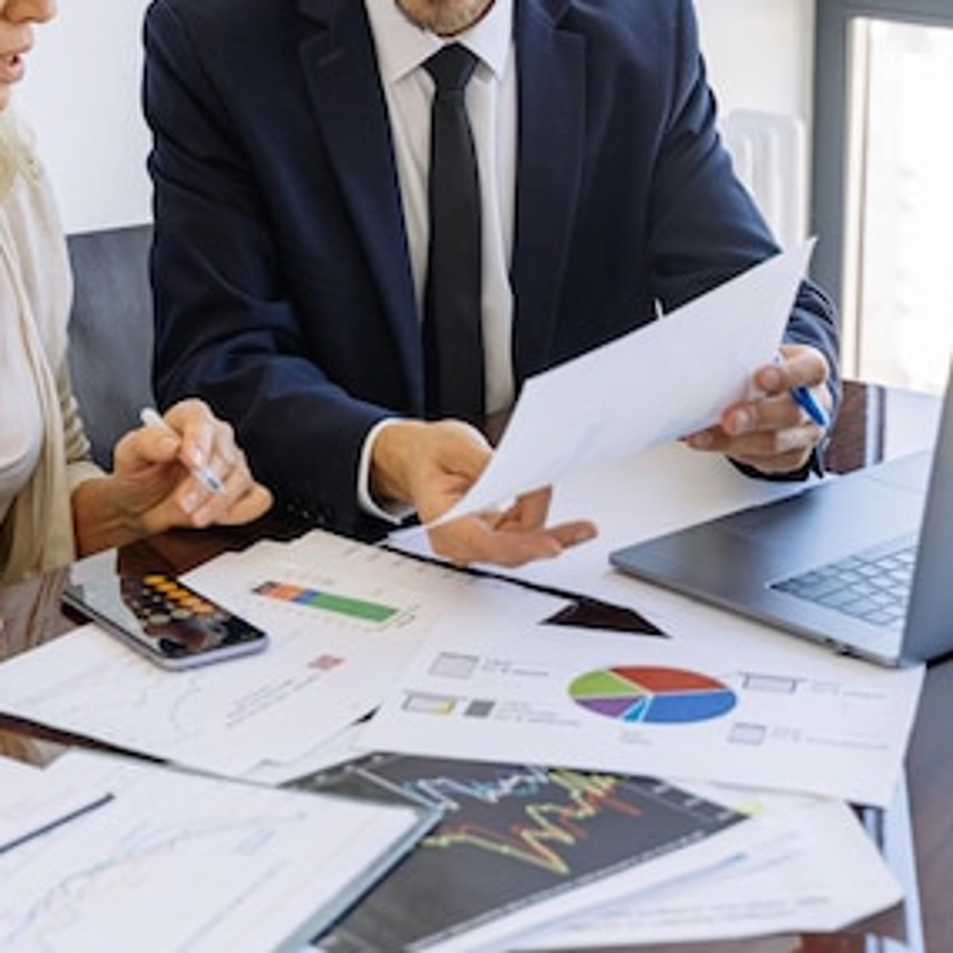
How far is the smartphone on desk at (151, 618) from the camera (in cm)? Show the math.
Opposite edges: (79, 562), (246, 655)
Actual size ≈ 13.9 cm
Size in the image = √((246 - 79)² + (655 - 562)²) = 191 px
Focal length ≈ 2410 px
Depth = focal length · actual size / size in the image = 2410 · 13.9 / 191 = 175.4 cm
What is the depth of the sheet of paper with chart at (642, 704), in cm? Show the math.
Opposite edges: (394, 686), (908, 746)
Actual size ≈ 33.8 cm
Size in the image = √((908 - 394)² + (746 - 686)²) = 517 px
Depth = focal length · actual size / size in the image = 2410 · 33.8 / 517 = 157.6 cm
